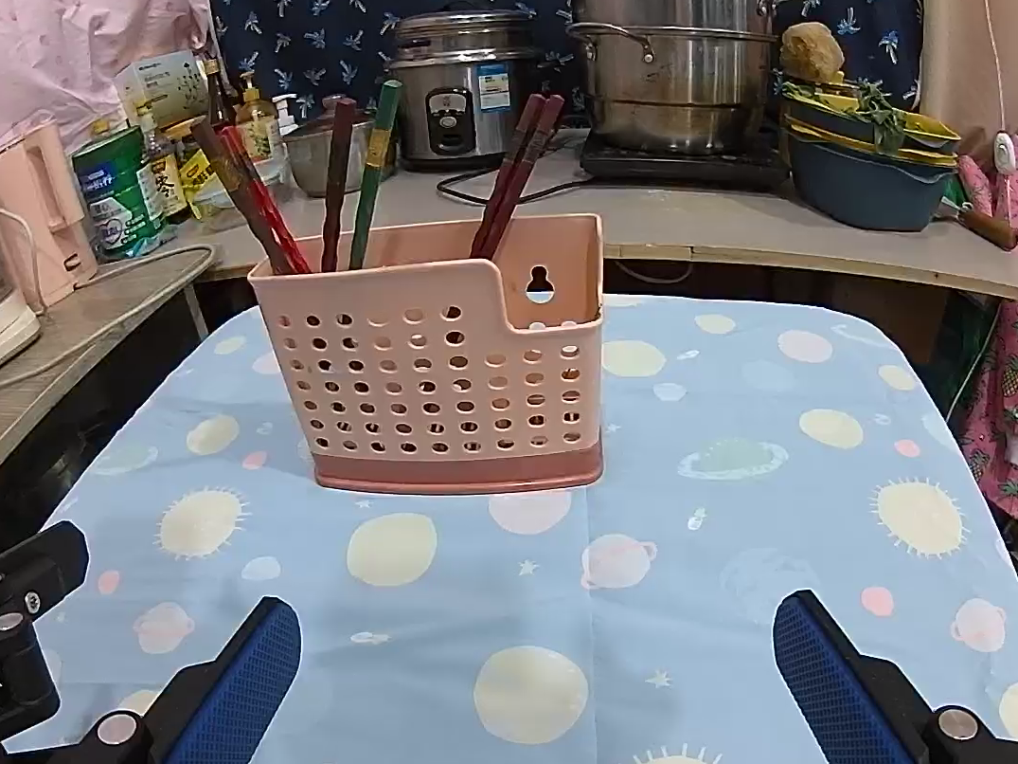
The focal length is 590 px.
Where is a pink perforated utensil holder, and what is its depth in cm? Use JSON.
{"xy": [432, 370], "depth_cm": 29.8}
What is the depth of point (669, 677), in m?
0.248
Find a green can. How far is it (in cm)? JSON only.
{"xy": [116, 185], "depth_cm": 65.3}
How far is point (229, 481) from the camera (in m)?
0.363
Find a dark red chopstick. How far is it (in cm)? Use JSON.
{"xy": [553, 108], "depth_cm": 26.2}
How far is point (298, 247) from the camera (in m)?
0.316
